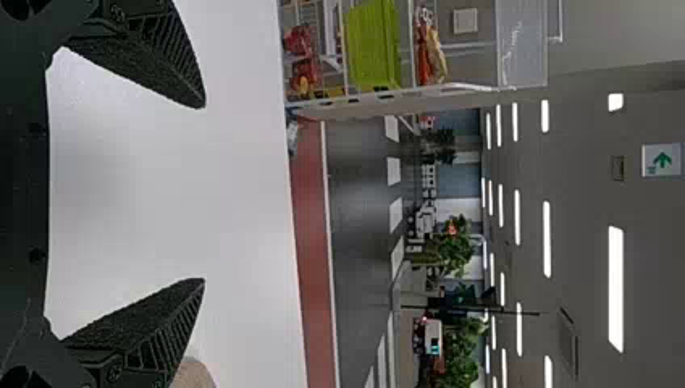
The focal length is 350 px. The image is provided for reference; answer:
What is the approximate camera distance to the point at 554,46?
182.4 cm

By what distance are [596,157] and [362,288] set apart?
3.158 meters

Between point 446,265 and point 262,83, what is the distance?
845.5 cm

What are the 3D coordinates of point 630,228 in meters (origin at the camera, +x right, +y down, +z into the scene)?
(2.780, 0.350, 3.341)

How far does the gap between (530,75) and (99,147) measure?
1.667 m

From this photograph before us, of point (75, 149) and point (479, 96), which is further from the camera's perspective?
point (479, 96)

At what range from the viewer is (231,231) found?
1.179 feet

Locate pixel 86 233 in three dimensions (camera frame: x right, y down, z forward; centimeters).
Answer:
(-15.8, 2.5, 21.3)

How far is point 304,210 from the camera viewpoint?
8.886ft

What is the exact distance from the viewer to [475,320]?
926.1 centimetres

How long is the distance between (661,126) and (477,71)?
6.564 feet

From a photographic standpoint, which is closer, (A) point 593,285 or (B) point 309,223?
(B) point 309,223

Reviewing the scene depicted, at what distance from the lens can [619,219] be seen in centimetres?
354.2

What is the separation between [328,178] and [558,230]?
411.2 centimetres

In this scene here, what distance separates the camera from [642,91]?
230.3 centimetres

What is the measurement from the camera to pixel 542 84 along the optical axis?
1494 mm

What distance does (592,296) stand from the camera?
166.49 inches

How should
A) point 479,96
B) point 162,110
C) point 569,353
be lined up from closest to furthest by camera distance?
1. point 162,110
2. point 479,96
3. point 569,353

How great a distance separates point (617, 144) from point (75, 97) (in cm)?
448.9

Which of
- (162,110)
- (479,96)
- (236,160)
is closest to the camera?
(162,110)

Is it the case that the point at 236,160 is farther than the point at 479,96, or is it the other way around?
the point at 479,96

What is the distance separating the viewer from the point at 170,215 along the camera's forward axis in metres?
0.280

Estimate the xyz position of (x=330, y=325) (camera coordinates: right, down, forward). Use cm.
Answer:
(-11.0, 119.0, 311.9)
